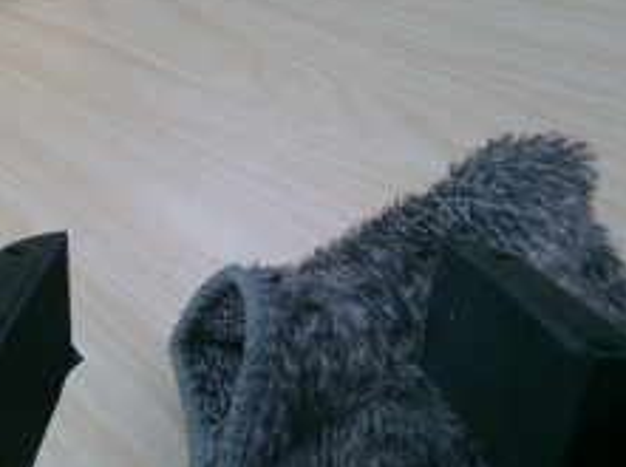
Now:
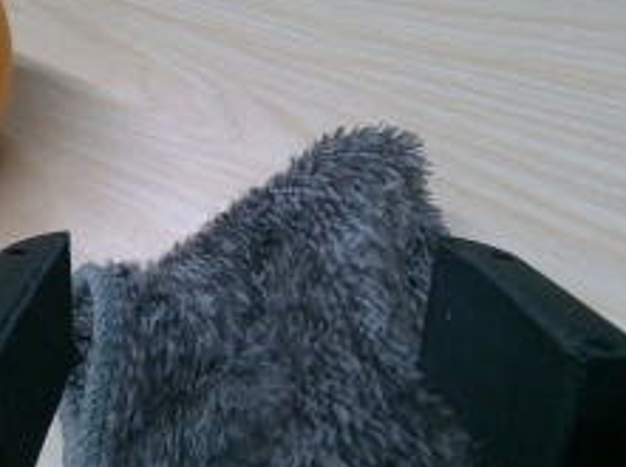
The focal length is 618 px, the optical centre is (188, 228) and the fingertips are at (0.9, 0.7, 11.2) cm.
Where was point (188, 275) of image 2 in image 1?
[335, 284]
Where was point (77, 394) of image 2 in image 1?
[209, 403]
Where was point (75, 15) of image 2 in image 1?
[182, 1]
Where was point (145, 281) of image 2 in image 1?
[298, 289]
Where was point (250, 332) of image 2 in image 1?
[398, 349]
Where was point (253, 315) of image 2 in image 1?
[400, 331]
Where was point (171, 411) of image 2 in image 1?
[317, 430]
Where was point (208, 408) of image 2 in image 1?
[357, 430]
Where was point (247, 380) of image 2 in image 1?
[407, 404]
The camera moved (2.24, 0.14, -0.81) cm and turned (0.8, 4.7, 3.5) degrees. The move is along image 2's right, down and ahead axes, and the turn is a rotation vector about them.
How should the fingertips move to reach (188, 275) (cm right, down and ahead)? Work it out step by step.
Match in image 1: (335, 284)
Lens distortion: small
With the camera's turn undone = (335, 284) rotated by (-0.8, -4.7, -3.5) degrees = (286, 284)
Parallax in x = 286 - 188 = 98 px
Pixels from centre = 286 - 188 = 98 px
Depth = (focal length × move right - pixels from centre × move ahead) / parallax = (618 × 2.24 - 98 × (-0.81)) / 98 = (1384.32 - (-79.38)) / 98 = 1463.7 / 98 = 14.9 cm
Right of the camera = (x - centre x) × depth / focal length = (188 - 188) × 14.9 / 618 = 0.0 cm
Down from the camera = (y - centre y) × depth / focal length = (275 - 228) × 14.9 / 618 = 1.1 cm
From the fingertips = (right, down, depth) - fingertips = (0.0, 1.1, 14.9) - (0.9, 0.7, 11.2) = (-0.9, 0.4, 3.7) cm
Is that point where the fingertips would close? no
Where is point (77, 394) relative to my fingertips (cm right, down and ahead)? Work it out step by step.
Match in image 1: (209, 403)
Lens distortion: small
With the camera's turn undone = (209, 403) rotated by (-0.8, -4.7, -3.5) degrees = (169, 412)
Parallax in x = 169 - 77 = 92 px
Pixels from centre = 169 - 188 = -19 px
Depth = (focal length × move right - pixels from centre × move ahead) / parallax = (618 × 2.24 - (-19) × (-0.81)) / 92 = (1384.32 - 15.39) / 92 = 1368.93 / 92 = 14.9 cm
Right of the camera = (x - centre x) × depth / focal length = (77 - 188) × 14.9 / 618 = -2.7 cm
Down from the camera = (y - centre y) × depth / focal length = (394 - 228) × 14.9 / 618 = 4.0 cm
From the fingertips = (right, down, depth) - fingertips = (-2.7, 4.0, 14.9) - (0.9, 0.7, 11.2) = (-3.6, 3.3, 3.7) cm
Is that point where the fingertips would close? no
